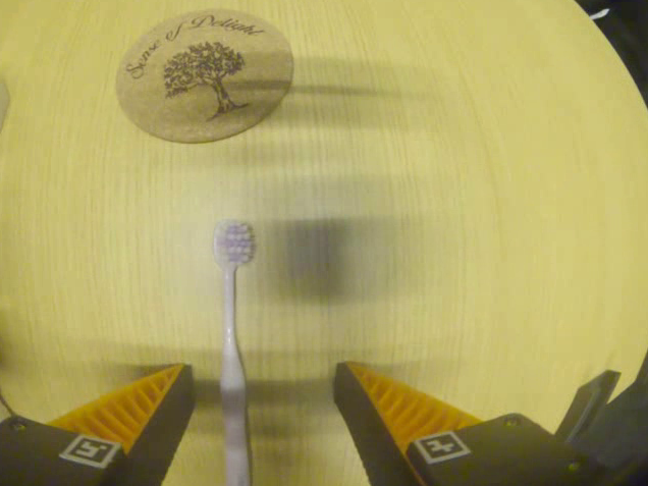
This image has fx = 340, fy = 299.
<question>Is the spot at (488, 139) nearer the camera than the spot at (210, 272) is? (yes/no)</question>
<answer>no</answer>
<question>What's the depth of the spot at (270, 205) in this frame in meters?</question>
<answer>0.138</answer>
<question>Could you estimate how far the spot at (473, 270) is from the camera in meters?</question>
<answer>0.154</answer>
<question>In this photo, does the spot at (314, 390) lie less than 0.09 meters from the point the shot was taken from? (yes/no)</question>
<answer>no</answer>
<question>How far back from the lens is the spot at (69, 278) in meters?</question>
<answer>0.123</answer>
